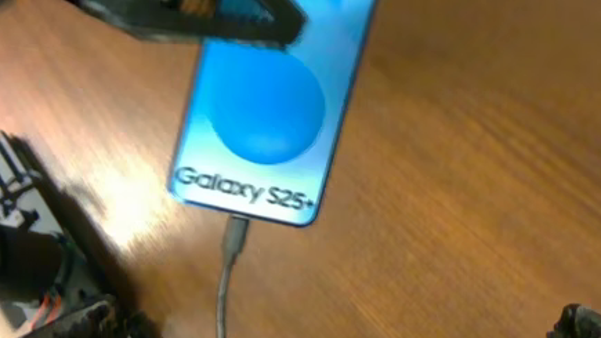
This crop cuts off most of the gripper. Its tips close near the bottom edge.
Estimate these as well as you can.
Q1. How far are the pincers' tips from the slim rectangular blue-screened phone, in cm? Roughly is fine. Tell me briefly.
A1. 15 cm, roughly.

